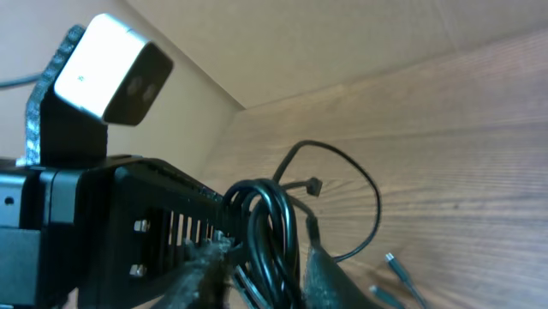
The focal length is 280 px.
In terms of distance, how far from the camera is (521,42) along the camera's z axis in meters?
0.388

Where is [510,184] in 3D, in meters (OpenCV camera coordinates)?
(0.264, 0.035, 0.303)

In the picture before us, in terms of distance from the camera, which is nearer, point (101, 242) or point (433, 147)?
point (101, 242)

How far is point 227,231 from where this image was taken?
0.139 metres

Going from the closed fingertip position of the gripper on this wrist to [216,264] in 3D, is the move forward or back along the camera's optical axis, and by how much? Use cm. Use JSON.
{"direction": "back", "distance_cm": 1.9}

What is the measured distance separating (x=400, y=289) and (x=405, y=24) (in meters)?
0.411

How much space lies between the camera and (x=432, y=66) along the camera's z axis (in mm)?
480

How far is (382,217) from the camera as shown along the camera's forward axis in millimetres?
390

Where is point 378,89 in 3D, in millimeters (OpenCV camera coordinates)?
(211, -124, 546)

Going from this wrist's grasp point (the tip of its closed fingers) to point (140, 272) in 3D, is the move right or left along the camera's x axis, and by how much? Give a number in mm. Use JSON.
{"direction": "left", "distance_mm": 59}

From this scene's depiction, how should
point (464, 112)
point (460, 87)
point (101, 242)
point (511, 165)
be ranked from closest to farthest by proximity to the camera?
1. point (101, 242)
2. point (511, 165)
3. point (464, 112)
4. point (460, 87)

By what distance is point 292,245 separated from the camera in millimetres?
109

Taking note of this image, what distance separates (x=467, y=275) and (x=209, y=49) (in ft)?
2.503

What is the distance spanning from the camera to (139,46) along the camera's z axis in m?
0.118

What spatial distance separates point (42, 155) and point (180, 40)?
2.662ft

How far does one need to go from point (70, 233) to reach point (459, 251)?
354mm

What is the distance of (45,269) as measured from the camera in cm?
10.0

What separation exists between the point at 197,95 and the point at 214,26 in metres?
0.315

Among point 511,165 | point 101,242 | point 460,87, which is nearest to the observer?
point 101,242

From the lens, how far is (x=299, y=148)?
615 millimetres

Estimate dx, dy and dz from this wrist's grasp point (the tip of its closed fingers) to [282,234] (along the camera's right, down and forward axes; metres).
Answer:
(0.004, -0.002, 0.017)

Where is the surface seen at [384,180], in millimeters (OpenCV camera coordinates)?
(171, 42, 422)

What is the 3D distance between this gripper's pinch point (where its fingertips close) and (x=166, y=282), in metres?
0.069

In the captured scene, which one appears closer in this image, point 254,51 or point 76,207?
point 76,207

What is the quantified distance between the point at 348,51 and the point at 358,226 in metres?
0.356

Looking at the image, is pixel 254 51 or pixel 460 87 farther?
pixel 254 51

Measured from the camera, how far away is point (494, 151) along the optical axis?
33.4cm
